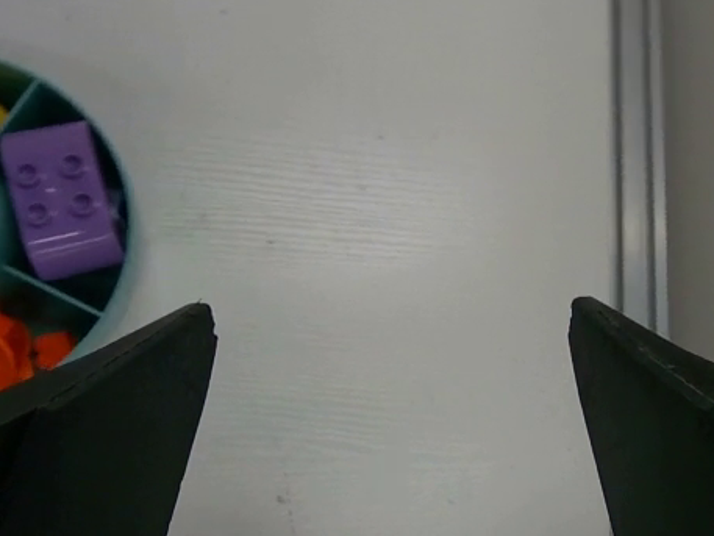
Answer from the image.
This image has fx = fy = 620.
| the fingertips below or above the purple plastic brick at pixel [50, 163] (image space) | Below |
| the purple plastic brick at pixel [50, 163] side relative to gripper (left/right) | Left |
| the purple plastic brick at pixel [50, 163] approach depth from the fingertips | 9.5 cm |
